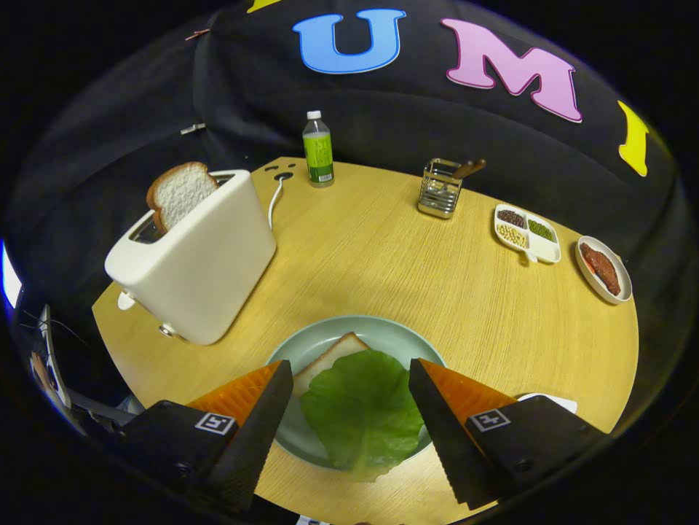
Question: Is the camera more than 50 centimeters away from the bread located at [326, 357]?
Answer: No

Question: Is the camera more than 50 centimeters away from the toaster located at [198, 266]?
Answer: No

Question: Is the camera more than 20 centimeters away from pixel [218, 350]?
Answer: Yes

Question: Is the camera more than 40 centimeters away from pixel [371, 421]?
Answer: No

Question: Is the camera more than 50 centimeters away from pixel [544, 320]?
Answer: No

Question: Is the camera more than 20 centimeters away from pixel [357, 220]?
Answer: Yes

